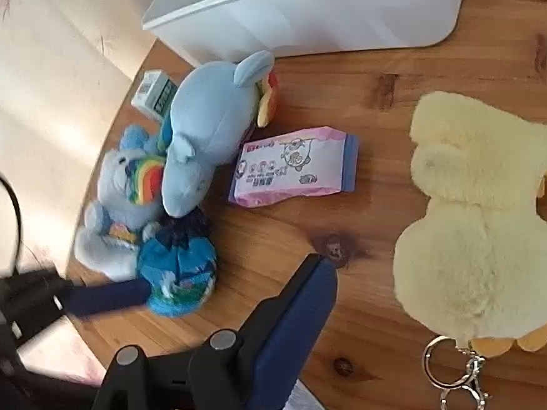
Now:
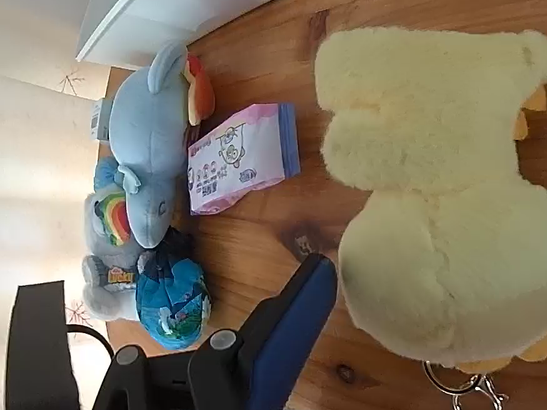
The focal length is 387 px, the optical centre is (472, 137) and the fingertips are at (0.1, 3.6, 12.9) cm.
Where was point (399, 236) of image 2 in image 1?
[463, 229]
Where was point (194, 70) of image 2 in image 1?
[272, 82]
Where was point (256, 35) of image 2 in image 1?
[325, 75]
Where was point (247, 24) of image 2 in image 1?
[319, 62]
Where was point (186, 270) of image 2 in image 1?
[203, 247]
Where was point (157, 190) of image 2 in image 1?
[202, 168]
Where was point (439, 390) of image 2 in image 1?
[431, 385]
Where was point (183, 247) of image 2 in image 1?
[203, 228]
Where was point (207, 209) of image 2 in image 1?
[249, 198]
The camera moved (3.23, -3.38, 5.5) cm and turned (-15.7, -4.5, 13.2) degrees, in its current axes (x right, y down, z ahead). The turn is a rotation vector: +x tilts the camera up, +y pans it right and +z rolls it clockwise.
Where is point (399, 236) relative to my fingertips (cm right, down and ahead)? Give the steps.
Same point in image 1: (463, 229)
Lens distortion: small
With the camera's turn undone = (463, 229) rotated by (15.7, 4.5, -13.2) degrees = (502, 118)
Disparity in y = 118 - 236 = -118 px
Pixels from centre = 118 - 137 = -19 px
Depth = (focal length * move down - pixels from centre * move ahead) / disparity = (387 * (-3.38) - (-19) * 5.5) / (-118) = (-1308.06 - (-104.5)) / (-118) = -1203.56 / (-118) = 10.2 cm
Right of the camera = (x - centre x) * depth / focal length = (399 - 472) * 10.2 / 387 = -1.9 cm
Down from the camera = (y - centre y) * depth / focal length = (236 - 137) * 10.2 / 387 = 2.6 cm
Offset = (right, down, depth) - fingertips = (-1.9, 2.6, 10.2) - (0.1, 3.6, 12.9) = (-2.0, -1.0, -2.7) cm
If I closed now, would that point be between the fingertips? maybe
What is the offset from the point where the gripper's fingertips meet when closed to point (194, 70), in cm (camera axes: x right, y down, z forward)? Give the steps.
Same point in image 1: (272, 82)
Lens distortion: too large to triangulate
Depth ~ 19.4 cm
Right of the camera ~ -17.4 cm
Down from the camera ~ -4.2 cm
Offset = (right, down, depth) - fingertips = (-17.4, -4.2, 19.4) - (0.1, 3.6, 12.9) = (-17.5, -7.8, 6.5) cm
If I closed now, would that point be between the fingertips? no
